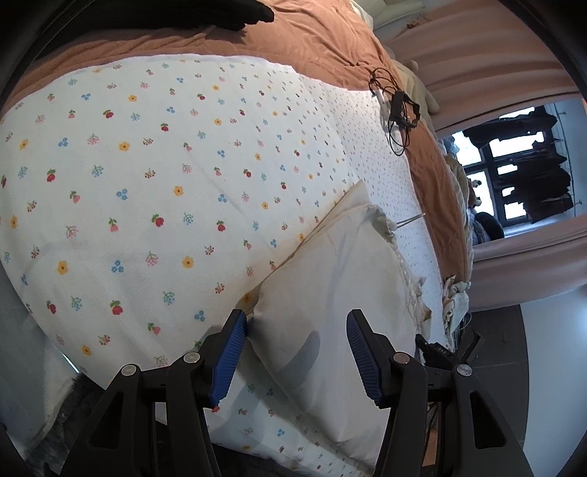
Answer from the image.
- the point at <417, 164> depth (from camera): 69.1 centimetres
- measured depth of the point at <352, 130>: 40.2 centimetres
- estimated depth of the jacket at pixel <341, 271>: 21.9 centimetres
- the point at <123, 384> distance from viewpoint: 5.1 centimetres
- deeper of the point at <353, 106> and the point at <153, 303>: the point at <353, 106>
